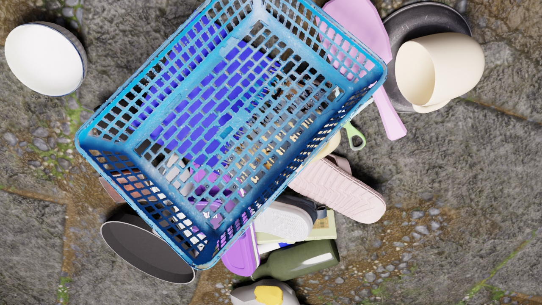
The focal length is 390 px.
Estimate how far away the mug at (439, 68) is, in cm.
57.4
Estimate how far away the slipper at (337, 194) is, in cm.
75.6
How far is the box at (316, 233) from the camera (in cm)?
83.3
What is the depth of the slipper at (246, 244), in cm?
73.5
